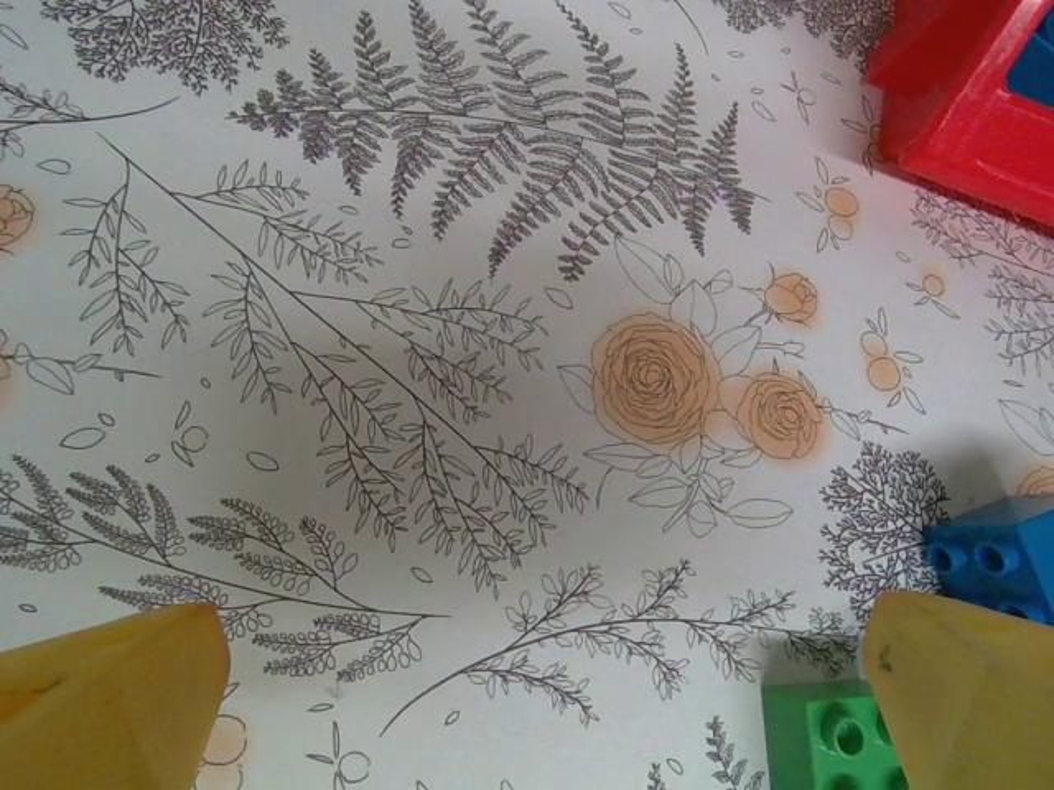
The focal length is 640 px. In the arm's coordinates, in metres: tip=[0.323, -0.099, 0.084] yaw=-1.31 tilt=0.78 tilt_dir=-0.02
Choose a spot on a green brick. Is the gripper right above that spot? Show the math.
Green brick: pixel (825, 728)
Spot straight below the gripper: (468, 614)
Gap right in the image ≈ 0.083 m
Gap up in the image ≈ -0.027 m
Image right, in the arm's axes = (cos(yaw), sin(yaw)) = (cos(-1.31), sin(-1.31)) = (0.258, -0.966)
Image up, in the arm's axes = (-sin(yaw), cos(yaw)) = (0.966, 0.258)
Move = gap right × image right + gap up × image up = 0.083 × (0.258, -0.966) + (-0.027) × (0.966, 0.258) = (-0.005, -0.087) m
New position = tip + move = (0.323, -0.099) + (-0.005, -0.087) = (0.318, -0.186) m
Distance to move = √((-0.005)² + (-0.087)²) = 0.087 m
Lined up (within 0.02 m)? 0.087 ≥ 0.02, so no
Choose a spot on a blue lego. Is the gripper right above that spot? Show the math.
Blue lego: pixel (990, 555)
Spot straight below the gripper: (468, 614)
Gap right in the image ≈ 0.139 m
Gap up in the image ≈ 0.013 m
Image right, in the arm's axes = (cos(yaw), sin(yaw)) = (cos(-1.31), sin(-1.31)) = (0.258, -0.966)
Image up, in the arm's axes = (-sin(yaw), cos(yaw)) = (0.966, 0.258)
Move = gap right × image right + gap up × image up = 0.139 × (0.258, -0.966) + 0.013 × (0.966, 0.258) = (0.048, -0.131) m
New position = tip + move = (0.323, -0.099) + (0.048, -0.131) = (0.371, -0.230) m
Distance to move = √(0.048² + (-0.131)²) = 0.140 m
Lined up (within 0.02 m)? 0.140 ≥ 0.02, so no
